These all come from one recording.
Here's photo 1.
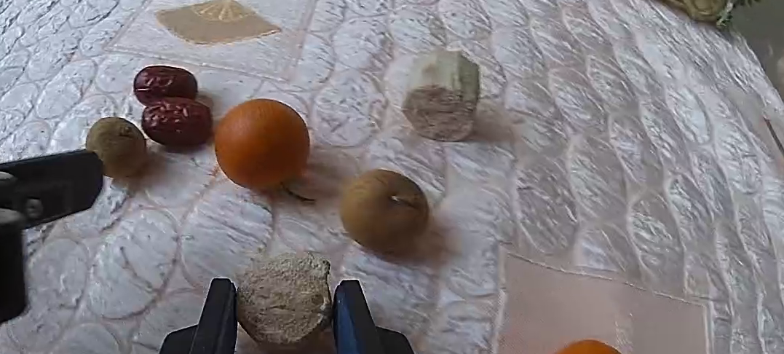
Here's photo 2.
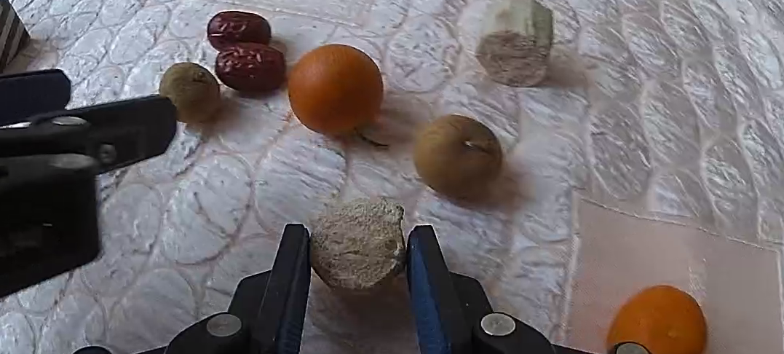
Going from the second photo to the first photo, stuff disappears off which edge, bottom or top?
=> bottom
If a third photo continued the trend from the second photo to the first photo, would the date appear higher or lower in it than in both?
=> lower
